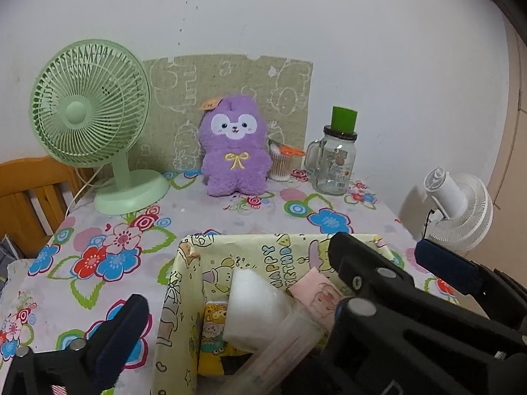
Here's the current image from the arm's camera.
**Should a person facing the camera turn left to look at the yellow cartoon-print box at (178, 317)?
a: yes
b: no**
b

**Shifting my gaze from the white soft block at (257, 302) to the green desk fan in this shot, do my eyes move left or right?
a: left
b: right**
a

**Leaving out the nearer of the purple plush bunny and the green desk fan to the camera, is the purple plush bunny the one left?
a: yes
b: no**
a

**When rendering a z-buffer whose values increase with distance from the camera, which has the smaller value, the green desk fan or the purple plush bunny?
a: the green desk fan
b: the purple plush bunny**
a

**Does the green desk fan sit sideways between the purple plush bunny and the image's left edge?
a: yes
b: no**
a

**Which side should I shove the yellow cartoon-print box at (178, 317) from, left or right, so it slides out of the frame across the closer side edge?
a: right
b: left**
a

